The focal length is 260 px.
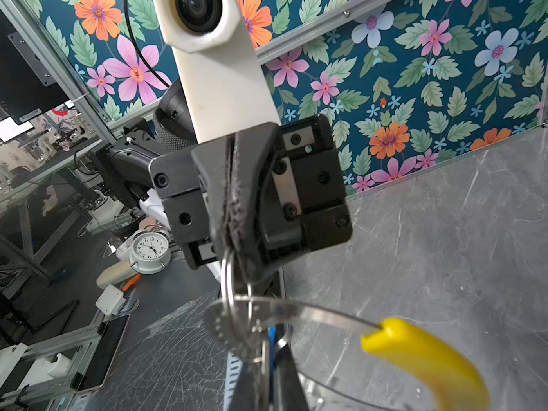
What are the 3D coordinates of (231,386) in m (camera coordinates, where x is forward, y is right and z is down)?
(0.070, -0.011, 0.045)

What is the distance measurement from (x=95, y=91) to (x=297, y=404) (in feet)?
2.422

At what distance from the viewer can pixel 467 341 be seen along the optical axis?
39.1cm

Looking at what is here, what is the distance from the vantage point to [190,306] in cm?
63.5

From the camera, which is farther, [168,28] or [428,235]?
[428,235]

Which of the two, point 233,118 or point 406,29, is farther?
point 406,29

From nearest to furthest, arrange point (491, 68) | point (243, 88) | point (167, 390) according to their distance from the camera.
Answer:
point (243, 88)
point (167, 390)
point (491, 68)

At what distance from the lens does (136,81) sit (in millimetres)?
591

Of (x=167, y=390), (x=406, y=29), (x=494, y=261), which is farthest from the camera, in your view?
(x=406, y=29)

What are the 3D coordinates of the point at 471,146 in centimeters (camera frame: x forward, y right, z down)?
(73.4, 53.4, -15.1)

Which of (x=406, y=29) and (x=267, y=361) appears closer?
(x=267, y=361)

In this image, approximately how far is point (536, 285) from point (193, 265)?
0.514 m

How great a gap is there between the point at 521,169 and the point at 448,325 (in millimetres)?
386

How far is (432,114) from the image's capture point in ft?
2.232

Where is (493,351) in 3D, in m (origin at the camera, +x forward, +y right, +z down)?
(0.372, 0.300, 0.189)

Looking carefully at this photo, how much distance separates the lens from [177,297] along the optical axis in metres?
0.677

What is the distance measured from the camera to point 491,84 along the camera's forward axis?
2.123ft

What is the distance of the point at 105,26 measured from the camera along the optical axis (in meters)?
0.532

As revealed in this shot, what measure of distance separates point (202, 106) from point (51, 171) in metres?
0.829

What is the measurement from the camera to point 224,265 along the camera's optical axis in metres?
0.073

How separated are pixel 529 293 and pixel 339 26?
1.843 ft

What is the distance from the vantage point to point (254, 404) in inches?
2.53

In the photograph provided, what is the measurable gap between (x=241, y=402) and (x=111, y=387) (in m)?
0.679
